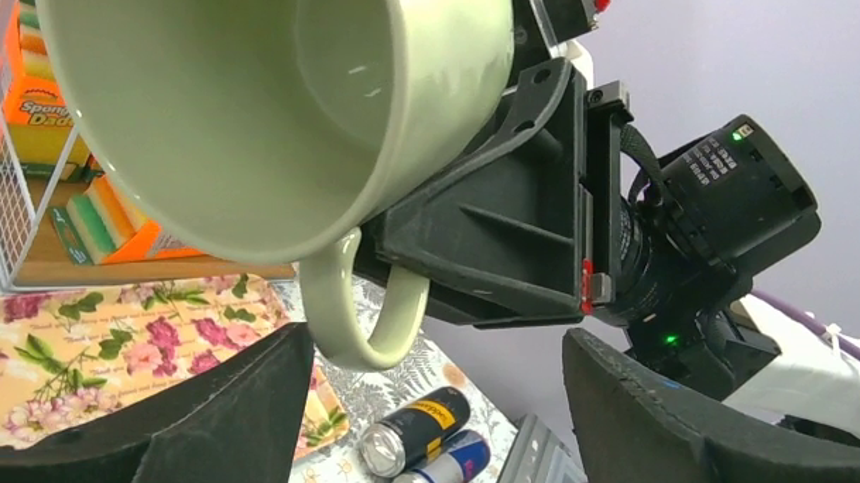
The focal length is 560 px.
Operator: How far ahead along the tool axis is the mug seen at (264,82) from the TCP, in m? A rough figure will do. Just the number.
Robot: 0.05
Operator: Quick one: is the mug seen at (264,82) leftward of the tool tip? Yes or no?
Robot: yes
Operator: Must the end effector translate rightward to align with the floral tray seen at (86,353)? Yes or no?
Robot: no
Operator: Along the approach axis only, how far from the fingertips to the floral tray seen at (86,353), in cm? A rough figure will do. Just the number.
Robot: 15
